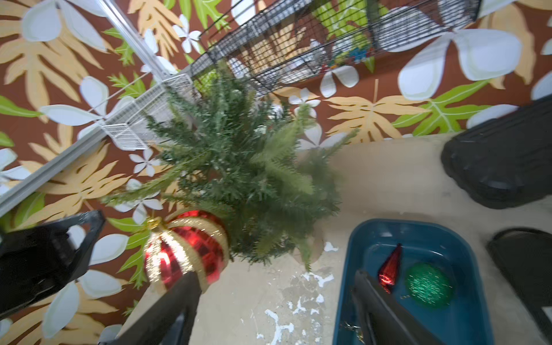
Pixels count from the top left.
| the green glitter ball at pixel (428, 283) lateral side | right |
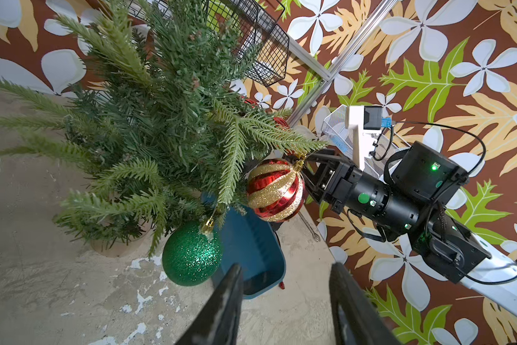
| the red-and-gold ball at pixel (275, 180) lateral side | left |
